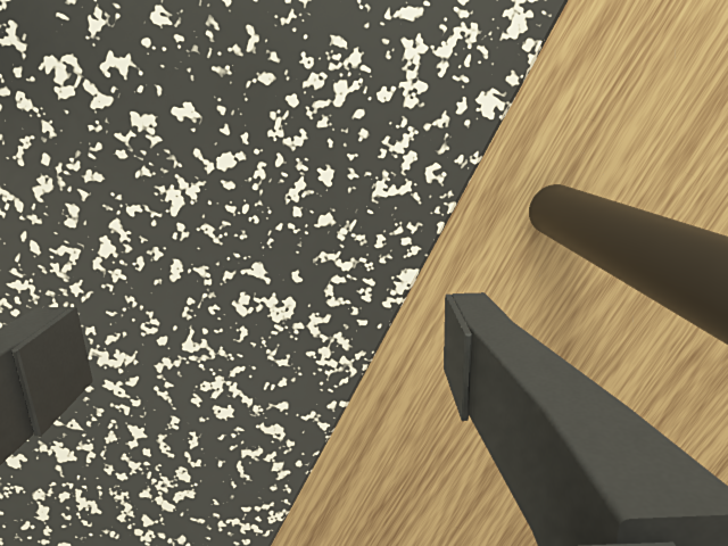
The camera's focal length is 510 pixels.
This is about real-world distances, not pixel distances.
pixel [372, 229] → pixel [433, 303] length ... 72.8 centimeters
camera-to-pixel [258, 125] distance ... 22.6 centimeters
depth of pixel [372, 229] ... 24.1 centimeters
